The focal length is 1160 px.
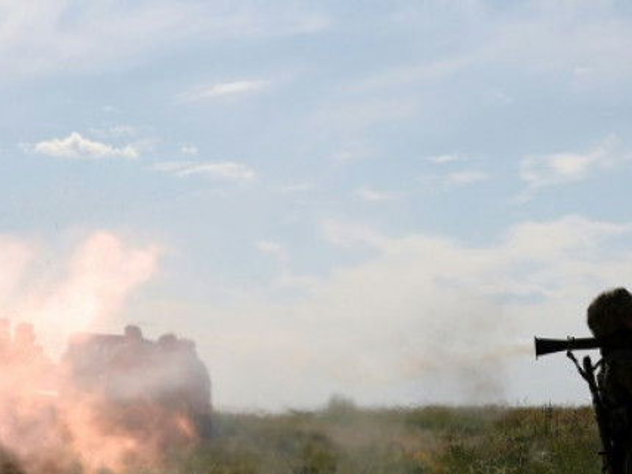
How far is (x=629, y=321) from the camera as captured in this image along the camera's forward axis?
320 inches

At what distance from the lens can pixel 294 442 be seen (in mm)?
15859

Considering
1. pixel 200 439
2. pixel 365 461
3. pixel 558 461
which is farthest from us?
pixel 200 439

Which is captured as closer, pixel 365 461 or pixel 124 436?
pixel 365 461

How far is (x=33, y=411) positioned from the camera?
24412mm

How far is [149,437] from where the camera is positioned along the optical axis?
24145mm

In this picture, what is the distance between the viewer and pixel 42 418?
24361mm

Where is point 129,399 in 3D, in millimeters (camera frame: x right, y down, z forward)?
(-3906, 3421, 24584)

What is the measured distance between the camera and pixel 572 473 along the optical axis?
1779 cm

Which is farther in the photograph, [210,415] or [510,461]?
[210,415]

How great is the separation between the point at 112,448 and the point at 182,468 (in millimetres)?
3003

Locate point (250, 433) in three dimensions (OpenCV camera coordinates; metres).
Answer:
(-1.12, 3.37, 19.87)

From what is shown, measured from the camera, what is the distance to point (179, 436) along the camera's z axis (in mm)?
24178

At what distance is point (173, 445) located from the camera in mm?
23788

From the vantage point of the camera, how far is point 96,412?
80.3 ft

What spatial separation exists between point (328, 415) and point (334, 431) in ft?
0.93

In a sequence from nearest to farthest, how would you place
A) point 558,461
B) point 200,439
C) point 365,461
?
point 365,461, point 558,461, point 200,439

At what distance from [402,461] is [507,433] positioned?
555 centimetres

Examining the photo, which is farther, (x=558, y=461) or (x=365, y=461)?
(x=558, y=461)

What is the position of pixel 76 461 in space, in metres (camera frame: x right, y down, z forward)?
(-4.52, 4.25, 22.17)

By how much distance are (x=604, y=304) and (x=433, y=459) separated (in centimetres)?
1024

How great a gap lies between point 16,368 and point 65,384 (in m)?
1.69

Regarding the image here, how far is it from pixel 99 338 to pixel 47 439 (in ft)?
10.9
